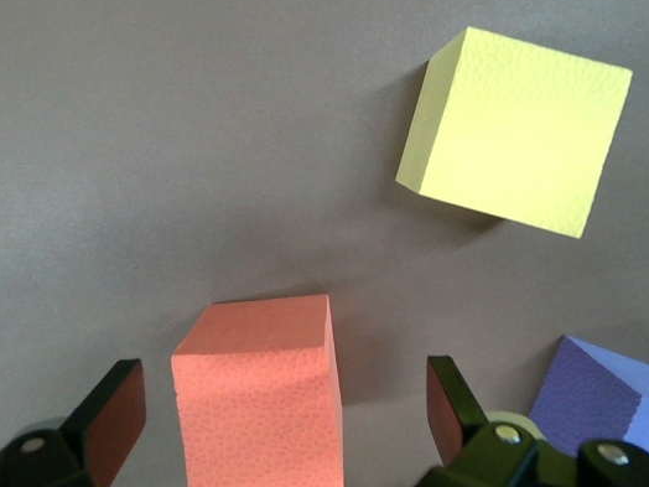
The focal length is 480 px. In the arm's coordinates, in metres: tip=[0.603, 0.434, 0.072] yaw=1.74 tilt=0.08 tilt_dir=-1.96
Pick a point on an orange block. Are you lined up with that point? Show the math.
Orange block: at (259, 394)
Going straight down, the gripper lands at: (291, 346)
Gap right in the picture ≈ -0.012 m
Gap up in the picture ≈ -0.016 m
Picture right, in the arm's axes = (cos(yaw), sin(yaw)) = (cos(1.74), sin(1.74)) = (-0.168, 0.986)
Picture up, in the arm's axes = (-sin(yaw), cos(yaw)) = (-0.986, -0.168)
Move = gap right × picture right + gap up × picture up = -0.012 × (-0.168, 0.986) + (-0.016) × (-0.986, -0.168) = (0.018, -0.009) m
Goal = tip + move = (0.603, 0.434) + (0.018, -0.009) = (0.621, 0.425) m
Length of the move = √(0.018² + (-0.009)²) = 0.02012 m
Lined up (within 0.02 m)? 0.02012 ≥ 0.02, so no
